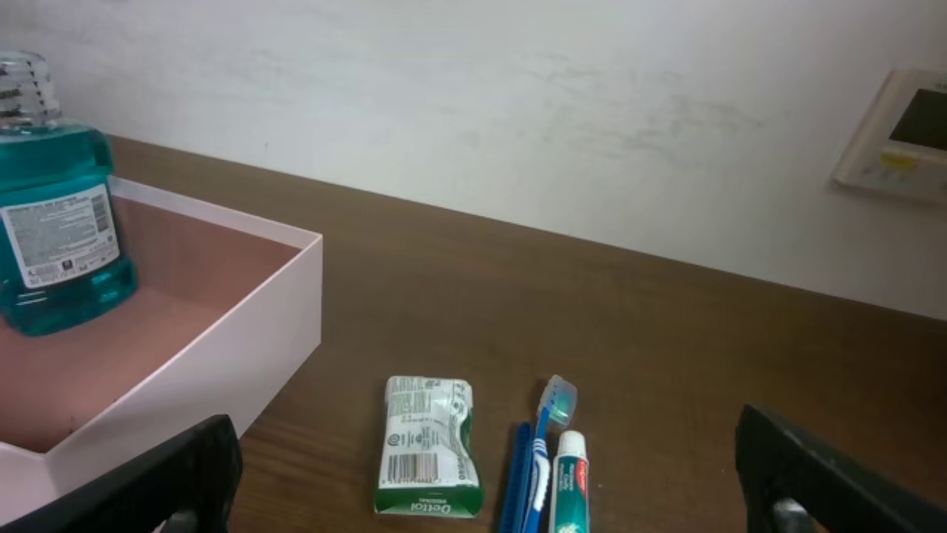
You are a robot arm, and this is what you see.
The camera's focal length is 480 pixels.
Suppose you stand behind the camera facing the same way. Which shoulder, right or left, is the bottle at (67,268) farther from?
Right
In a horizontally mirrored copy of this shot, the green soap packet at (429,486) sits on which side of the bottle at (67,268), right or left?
Left
